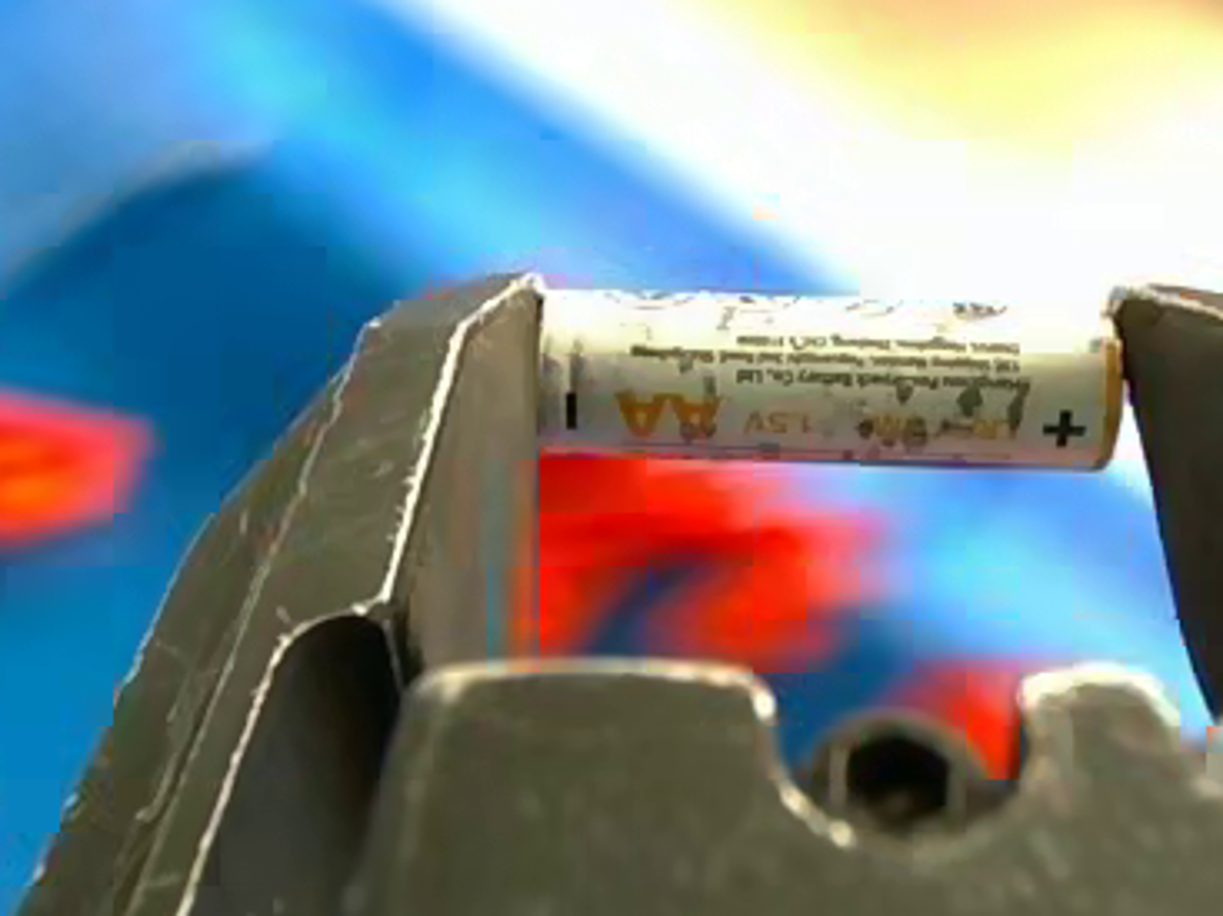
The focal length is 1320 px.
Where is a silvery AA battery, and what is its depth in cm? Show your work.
Position in the image: (831, 411)
Opposite edges: (827, 460), (832, 297)
Apparent size = √((832 - 827)² + (460 - 297)²) = 163 px
Actual size ≈ 1.3 cm
Distance = focal length × actual size / apparent size = 1320 × 1.3 / 163 = 10.5 cm
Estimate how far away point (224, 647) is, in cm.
6.2
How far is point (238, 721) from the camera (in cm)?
5.9
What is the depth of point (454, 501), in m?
0.073
